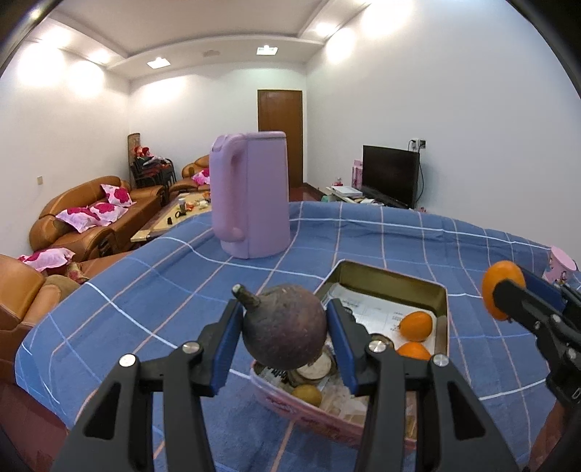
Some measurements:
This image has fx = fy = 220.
1. Does the large dark purple fruit have a width larger than 7 centimetres?
no
2. please estimate depth for the TV at [390, 171]
Roughly is fine.
Seen from the camera, the TV at [390, 171] lies at a depth of 165 centimetres.
3. closer to camera: the large dark purple fruit or the pink tin box at [382, 284]?
Looking at the large dark purple fruit and the pink tin box at [382, 284], the camera sits closer to the large dark purple fruit.
